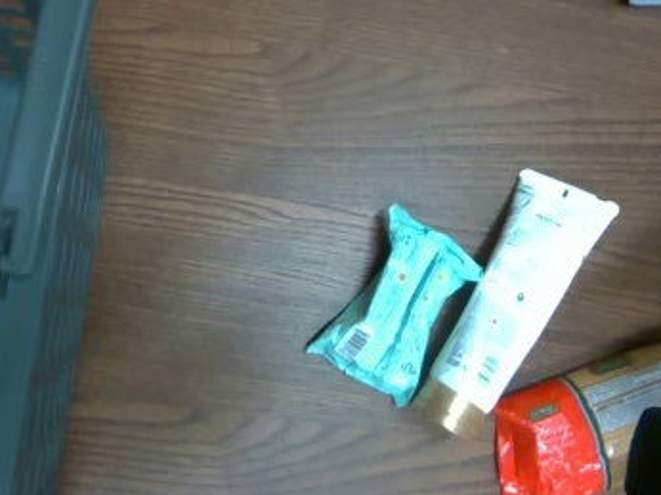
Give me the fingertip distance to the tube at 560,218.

roughly 42.0 centimeters

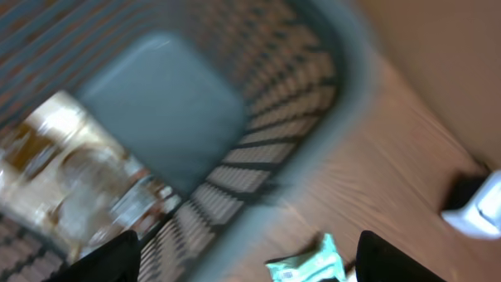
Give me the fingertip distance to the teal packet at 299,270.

roughly 40.7 centimeters

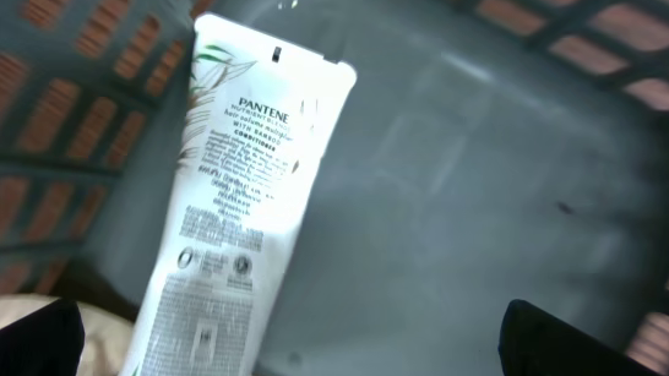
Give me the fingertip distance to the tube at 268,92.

roughly 9.9 centimeters

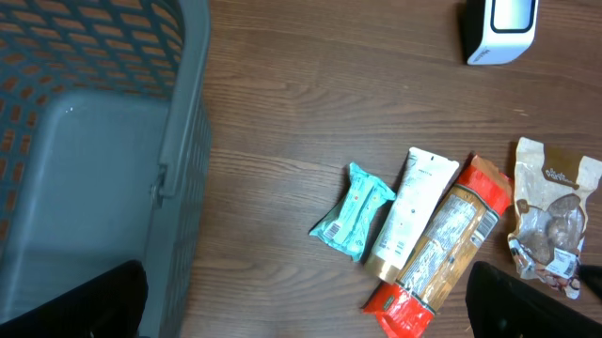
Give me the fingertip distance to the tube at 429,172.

roughly 41.8 centimeters

